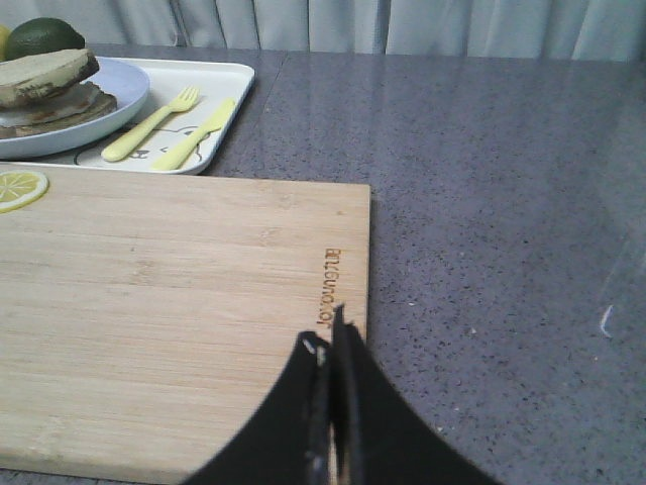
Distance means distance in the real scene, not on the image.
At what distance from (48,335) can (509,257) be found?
297 mm

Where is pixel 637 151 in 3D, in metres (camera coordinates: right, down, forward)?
(0.305, -0.077, 0.481)

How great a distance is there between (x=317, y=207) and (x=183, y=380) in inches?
6.56

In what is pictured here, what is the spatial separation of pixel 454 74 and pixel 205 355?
0.516 meters

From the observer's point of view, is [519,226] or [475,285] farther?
[519,226]

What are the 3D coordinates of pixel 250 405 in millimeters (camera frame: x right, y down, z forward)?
(-33, 85, 242)

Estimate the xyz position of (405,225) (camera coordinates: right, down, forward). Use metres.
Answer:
(0.066, -0.004, 0.384)

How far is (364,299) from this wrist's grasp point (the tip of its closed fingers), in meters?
0.184

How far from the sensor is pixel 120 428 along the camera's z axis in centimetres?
23.3

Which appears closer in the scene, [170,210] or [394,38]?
[170,210]

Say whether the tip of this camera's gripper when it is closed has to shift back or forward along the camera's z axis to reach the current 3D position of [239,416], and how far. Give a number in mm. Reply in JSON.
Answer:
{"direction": "forward", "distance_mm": 121}

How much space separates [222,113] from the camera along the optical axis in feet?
1.710

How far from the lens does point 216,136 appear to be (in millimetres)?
486

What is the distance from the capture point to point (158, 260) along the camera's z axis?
1.068 ft

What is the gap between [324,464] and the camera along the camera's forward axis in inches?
2.69

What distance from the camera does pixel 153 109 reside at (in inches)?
21.35

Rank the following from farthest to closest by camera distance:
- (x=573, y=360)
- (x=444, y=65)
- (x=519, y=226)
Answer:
1. (x=444, y=65)
2. (x=519, y=226)
3. (x=573, y=360)

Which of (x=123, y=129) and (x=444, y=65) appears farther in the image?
(x=444, y=65)

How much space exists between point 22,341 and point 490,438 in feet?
0.822

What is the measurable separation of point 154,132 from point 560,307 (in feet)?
1.285

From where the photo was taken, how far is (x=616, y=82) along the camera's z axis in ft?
2.039

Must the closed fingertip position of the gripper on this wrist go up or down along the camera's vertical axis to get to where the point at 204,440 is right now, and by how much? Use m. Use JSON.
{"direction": "down", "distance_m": 0.063}

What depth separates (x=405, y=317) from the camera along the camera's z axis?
308 millimetres

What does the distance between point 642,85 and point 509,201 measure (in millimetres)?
351

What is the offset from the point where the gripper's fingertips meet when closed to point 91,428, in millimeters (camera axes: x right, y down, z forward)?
(-109, 60, 117)

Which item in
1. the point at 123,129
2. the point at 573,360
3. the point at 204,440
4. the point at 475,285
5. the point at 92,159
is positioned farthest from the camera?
the point at 123,129

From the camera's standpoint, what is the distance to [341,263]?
1.062 feet
